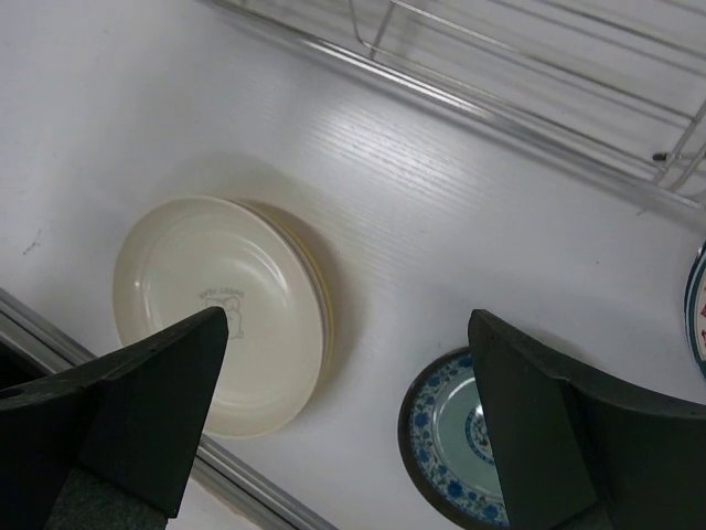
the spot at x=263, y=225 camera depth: 315 millimeters.
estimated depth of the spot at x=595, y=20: 267 millimeters.
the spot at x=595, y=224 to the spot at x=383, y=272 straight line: 149 millimeters.
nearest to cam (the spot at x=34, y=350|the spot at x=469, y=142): The spot at x=469, y=142.
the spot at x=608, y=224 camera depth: 280 millimeters.
